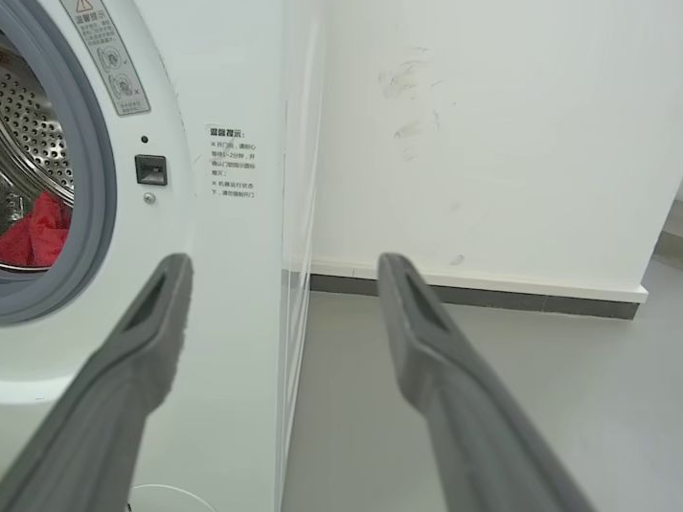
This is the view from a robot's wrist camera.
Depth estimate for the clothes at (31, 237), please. 52.6 centimetres from the camera.
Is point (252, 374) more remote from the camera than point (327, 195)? no
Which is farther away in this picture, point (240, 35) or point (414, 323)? Farther: point (240, 35)
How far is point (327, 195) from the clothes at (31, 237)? Roughly 55.7 centimetres.
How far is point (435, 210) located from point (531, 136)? Around 21.4 centimetres, point to point.
